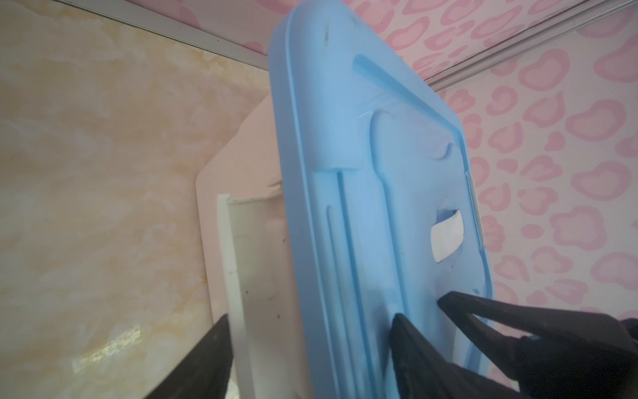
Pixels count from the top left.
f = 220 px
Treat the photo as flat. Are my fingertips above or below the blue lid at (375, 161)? below
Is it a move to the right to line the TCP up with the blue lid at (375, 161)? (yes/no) yes
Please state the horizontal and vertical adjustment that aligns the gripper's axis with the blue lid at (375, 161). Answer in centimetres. right by 3.3 cm, up by 5.5 cm
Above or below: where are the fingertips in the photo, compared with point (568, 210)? below
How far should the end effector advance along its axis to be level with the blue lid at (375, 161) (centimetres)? approximately 4.2 cm
